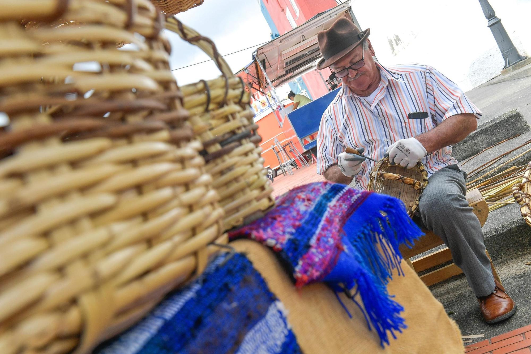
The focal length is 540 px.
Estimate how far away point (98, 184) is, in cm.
78.0
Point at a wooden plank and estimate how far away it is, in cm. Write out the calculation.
Position in the image: (435, 239)
Endpoints: (404, 257), (483, 201)
Apparent size = √((483 − 404)² + (257 − 201)²) = 97 px
True size ≈ 38.6 cm
Distance = focal length × true size ÷ apparent size = 540 × 38.6 ÷ 97 = 214.9 cm
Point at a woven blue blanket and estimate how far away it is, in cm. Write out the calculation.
Position in the image: (212, 316)
Endpoints: (94, 352), (281, 304)
Apparent size = √((281 − 94)² + (352 − 304)²) = 193 px
True size ≈ 31.7 cm
Distance = focal length × true size ÷ apparent size = 540 × 31.7 ÷ 193 = 88.7 cm
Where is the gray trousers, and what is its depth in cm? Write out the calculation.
Position in the image: (456, 226)
Endpoints: (434, 173), (486, 294)
Apparent size = √((486 − 434)² + (294 − 173)²) = 132 px
True size ≈ 47.6 cm
Distance = focal length × true size ÷ apparent size = 540 × 47.6 ÷ 132 = 194.7 cm
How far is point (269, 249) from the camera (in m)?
1.011
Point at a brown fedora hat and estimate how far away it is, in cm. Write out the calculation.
Position in the image: (339, 41)
Endpoints: (317, 64), (355, 26)
Apparent size = √((355 − 317)² + (64 − 26)²) = 54 px
True size ≈ 24.3 cm
Distance = focal length × true size ÷ apparent size = 540 × 24.3 ÷ 54 = 243.0 cm
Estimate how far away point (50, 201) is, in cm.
74.4
